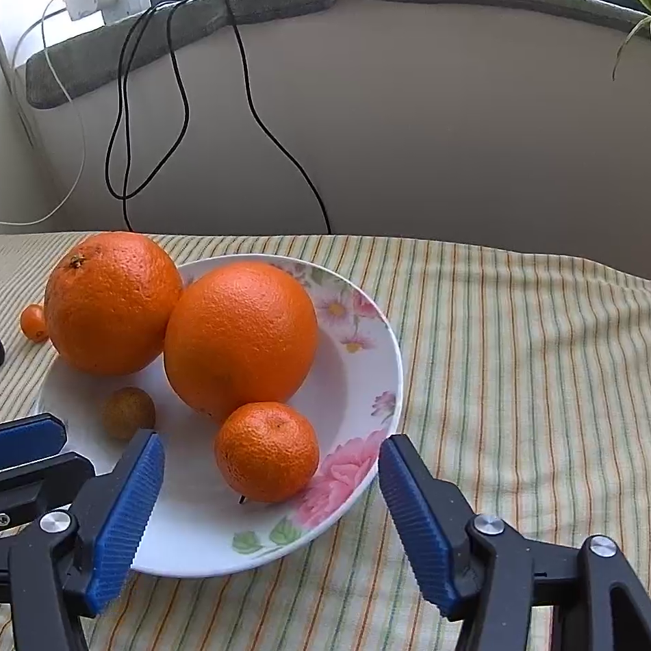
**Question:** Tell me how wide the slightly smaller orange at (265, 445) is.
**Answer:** Roughly 1.4 in.

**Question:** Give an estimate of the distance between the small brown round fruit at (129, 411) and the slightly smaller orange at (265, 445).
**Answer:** Roughly 3.4 in.

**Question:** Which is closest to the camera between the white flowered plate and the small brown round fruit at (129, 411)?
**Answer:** The white flowered plate.

